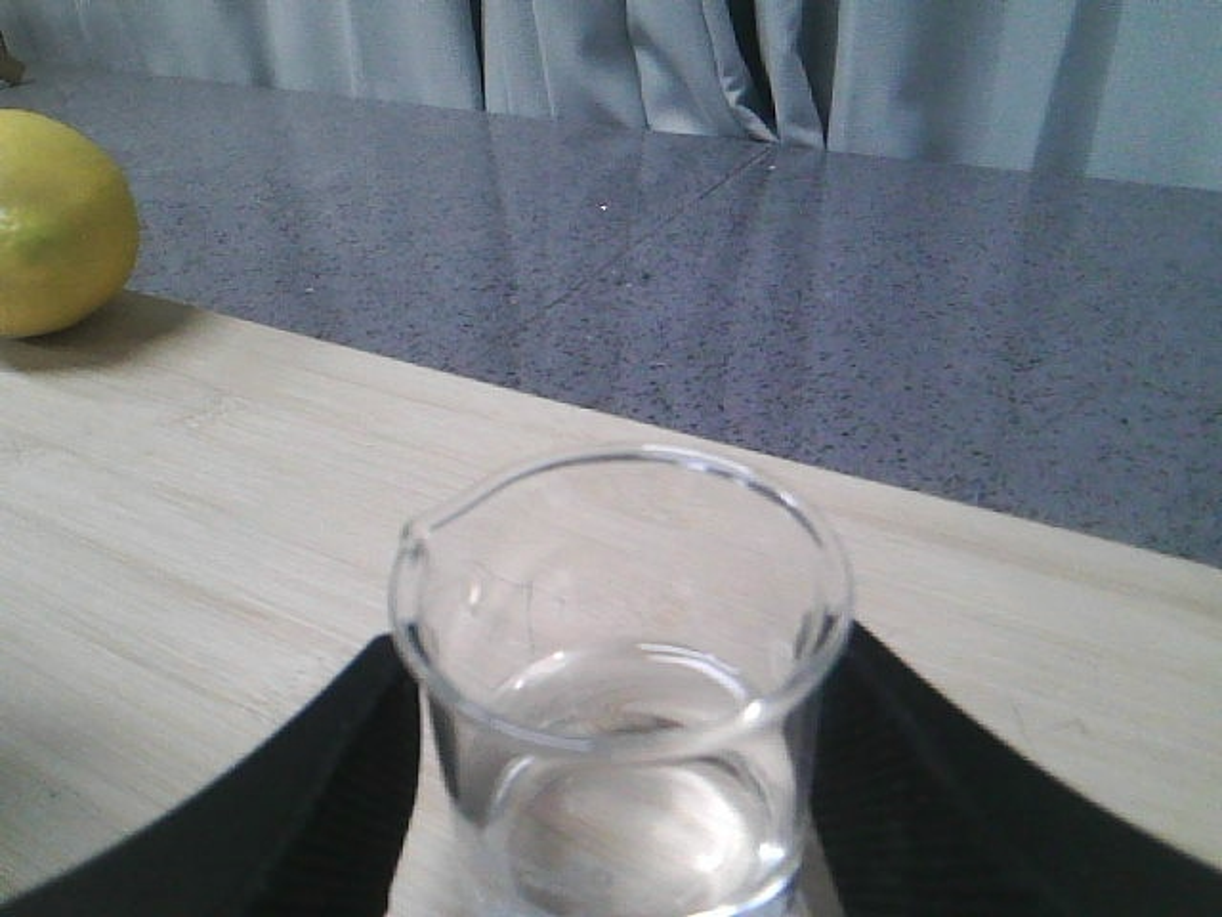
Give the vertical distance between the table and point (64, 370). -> It's 0.0 centimetres up.
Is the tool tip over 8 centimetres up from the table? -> No.
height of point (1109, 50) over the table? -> It's 3.9 centimetres up.
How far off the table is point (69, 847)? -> It's 0.0 centimetres up.
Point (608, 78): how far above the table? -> Its height is 1.8 centimetres.
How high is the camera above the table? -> It's 12.0 centimetres up.
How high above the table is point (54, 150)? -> Its height is 6.1 centimetres.
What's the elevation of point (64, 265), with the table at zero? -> It's 3.3 centimetres up.
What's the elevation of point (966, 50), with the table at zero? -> Its height is 3.8 centimetres.
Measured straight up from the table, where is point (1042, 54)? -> It's 3.7 centimetres up.
